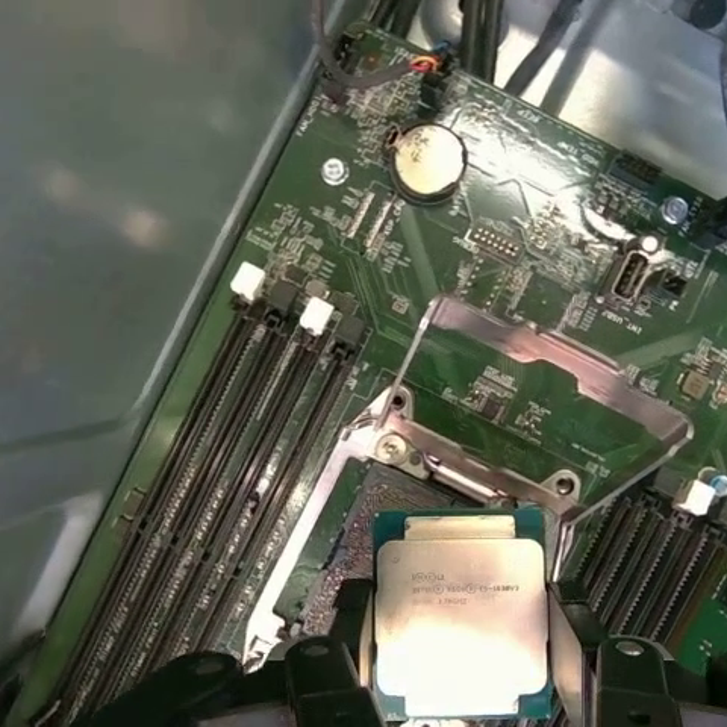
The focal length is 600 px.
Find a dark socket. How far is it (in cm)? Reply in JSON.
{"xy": [403, 500], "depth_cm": 17.5}
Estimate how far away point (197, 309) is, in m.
0.18
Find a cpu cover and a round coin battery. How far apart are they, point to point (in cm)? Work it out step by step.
Cpu cover: pixel (573, 362), depth ≈ 17.8 cm
Round coin battery: pixel (426, 159), depth ≈ 17.0 cm
Offset across the image ≈ 7.2 cm
Depth offset = 17.8 − 17.0 = 0.8 cm
Total distance = √(offset across the image² + depth offset²) = √(7.2² + 0.8²) = 7.2 cm
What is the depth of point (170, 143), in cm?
12.4
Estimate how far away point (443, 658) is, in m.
0.15
